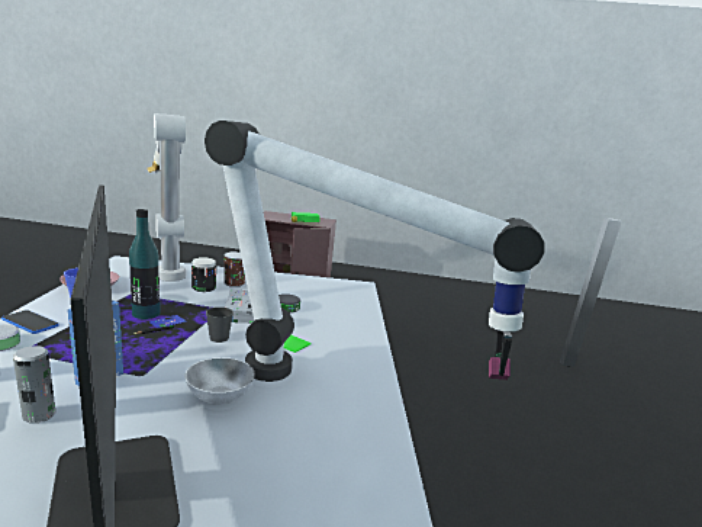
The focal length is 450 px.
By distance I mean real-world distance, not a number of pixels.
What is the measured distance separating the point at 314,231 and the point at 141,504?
91.62 inches

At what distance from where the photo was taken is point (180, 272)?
1.567 metres

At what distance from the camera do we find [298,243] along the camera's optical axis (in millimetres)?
2845

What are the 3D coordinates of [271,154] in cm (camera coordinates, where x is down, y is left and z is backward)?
(-21.2, 15.6, -89.6)

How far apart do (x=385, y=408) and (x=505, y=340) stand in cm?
29.2

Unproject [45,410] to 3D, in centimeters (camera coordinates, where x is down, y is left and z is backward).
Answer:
(26.5, 55.4, -77.4)

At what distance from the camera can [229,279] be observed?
156.7 centimetres

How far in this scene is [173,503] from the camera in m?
0.633

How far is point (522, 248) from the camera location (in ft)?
2.715

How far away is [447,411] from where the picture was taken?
2291 mm

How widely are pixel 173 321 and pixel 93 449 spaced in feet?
3.129

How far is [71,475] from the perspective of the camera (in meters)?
0.656

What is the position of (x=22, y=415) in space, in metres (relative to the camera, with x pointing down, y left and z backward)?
(0.275, 0.594, -0.768)

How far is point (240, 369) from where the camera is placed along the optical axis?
97.5 centimetres

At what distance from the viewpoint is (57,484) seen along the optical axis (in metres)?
0.637

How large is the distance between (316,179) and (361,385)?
0.483m

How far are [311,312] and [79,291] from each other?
1.128 m
